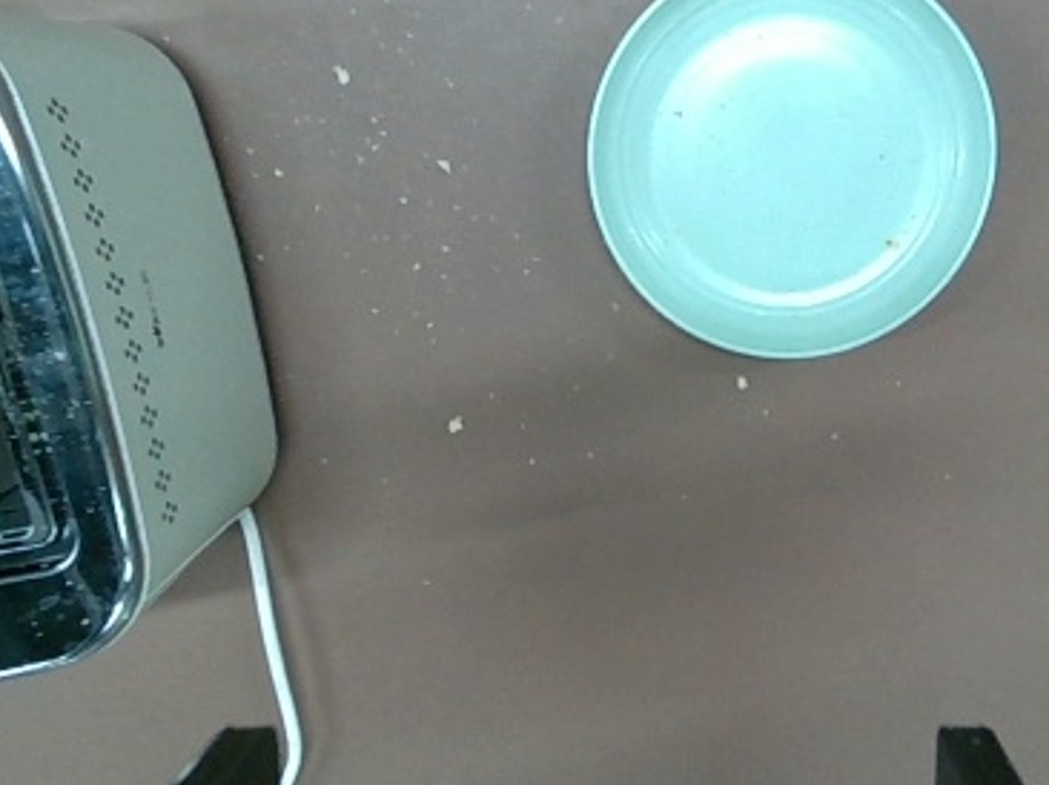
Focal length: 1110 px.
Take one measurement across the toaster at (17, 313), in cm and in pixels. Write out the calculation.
Real size ≈ 24.7 cm
Endpoints: (17, 15), (17, 674)
Size in the image = 674 − 15 = 659 px
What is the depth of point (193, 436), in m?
0.465
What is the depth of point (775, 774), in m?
0.634
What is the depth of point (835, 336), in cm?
56.9
